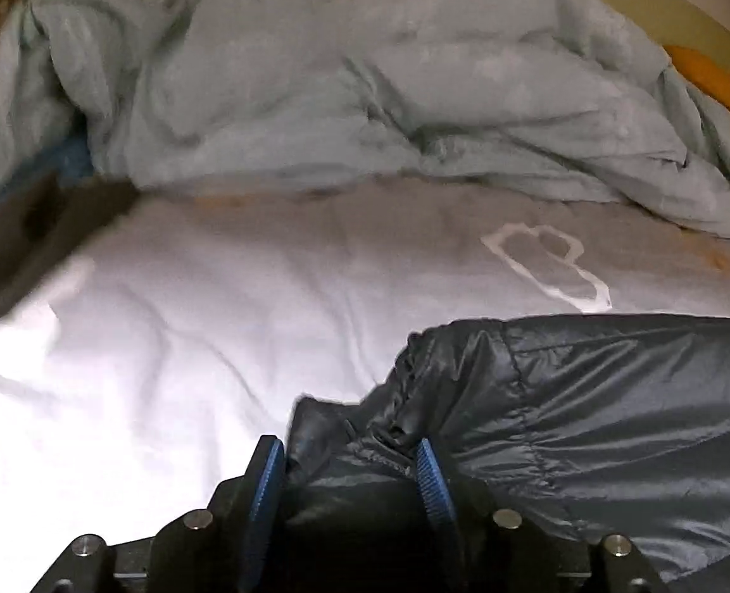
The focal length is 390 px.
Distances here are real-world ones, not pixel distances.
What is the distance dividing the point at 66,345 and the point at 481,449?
0.229 meters

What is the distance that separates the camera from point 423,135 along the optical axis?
41.9cm

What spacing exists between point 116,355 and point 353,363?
0.127m

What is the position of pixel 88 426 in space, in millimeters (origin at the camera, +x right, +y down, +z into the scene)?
(-127, 56, 138)

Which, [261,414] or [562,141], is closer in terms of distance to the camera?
[261,414]

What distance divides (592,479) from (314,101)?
36.6 cm

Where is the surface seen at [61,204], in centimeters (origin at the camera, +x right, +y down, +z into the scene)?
(-28.0, -9.8, 27.5)

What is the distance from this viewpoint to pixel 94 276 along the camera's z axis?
0.771 ft

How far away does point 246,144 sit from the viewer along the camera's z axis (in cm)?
32.9

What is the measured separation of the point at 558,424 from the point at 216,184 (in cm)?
33.2

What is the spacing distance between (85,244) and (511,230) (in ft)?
1.251

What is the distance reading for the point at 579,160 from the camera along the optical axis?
0.388 m

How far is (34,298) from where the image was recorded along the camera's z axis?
215 mm

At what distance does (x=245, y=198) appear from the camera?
32.9 centimetres

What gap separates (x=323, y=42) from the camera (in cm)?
38.2

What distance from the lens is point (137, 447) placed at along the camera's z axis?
0.438 feet

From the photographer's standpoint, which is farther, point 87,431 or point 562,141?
point 562,141

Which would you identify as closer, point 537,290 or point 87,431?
point 87,431

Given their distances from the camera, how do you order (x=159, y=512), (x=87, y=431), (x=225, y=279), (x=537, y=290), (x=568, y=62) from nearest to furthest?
(x=159, y=512), (x=87, y=431), (x=225, y=279), (x=537, y=290), (x=568, y=62)

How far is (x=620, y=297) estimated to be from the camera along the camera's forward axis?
0.866ft

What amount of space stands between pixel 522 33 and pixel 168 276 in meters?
0.524

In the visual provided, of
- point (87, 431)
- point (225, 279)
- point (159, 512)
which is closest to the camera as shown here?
point (159, 512)

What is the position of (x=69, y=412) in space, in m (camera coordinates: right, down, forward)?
(-0.143, 0.052, 0.142)
